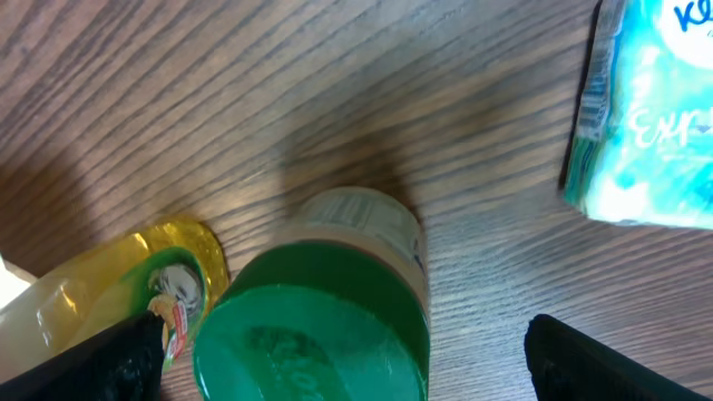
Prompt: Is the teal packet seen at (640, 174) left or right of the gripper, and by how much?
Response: 93 mm right

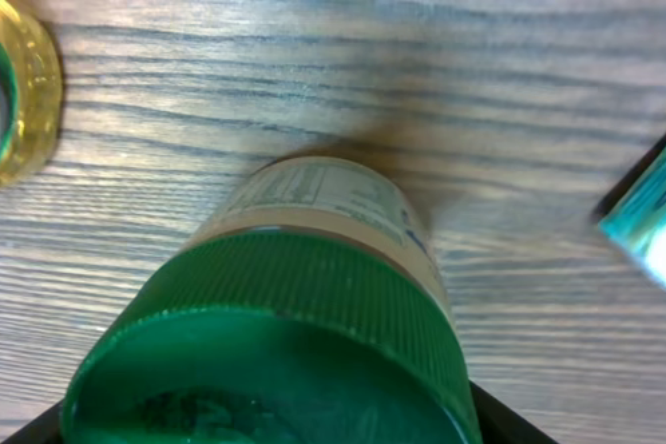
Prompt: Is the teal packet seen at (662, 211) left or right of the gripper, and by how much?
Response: 87 mm right

